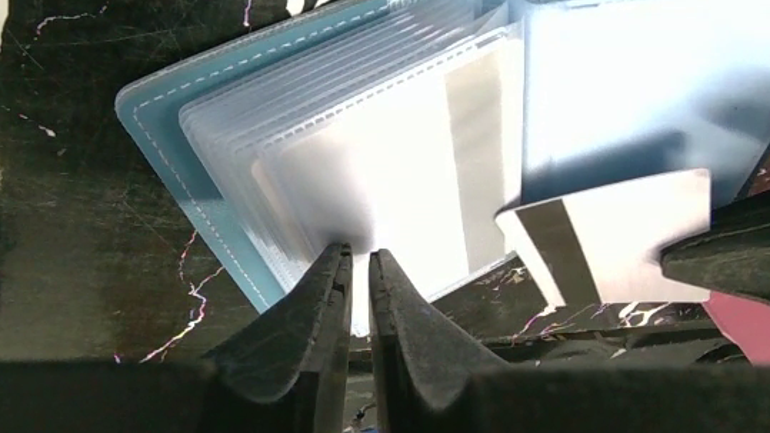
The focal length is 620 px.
(1) How far away from the fingertips is the card holder @ (x=629, y=50)? In mm, please. No need to be exact.
Solution: Approximately 76 millimetres.
(2) If the jaws kept going straight ahead, would they pass within 30 millimetres of the striped card @ (x=615, y=236)?
Solution: no
(3) Tell me whether the jaws would still fall short of the striped card @ (x=615, y=236) once pushed 50 millimetres along their axis.
Solution: no
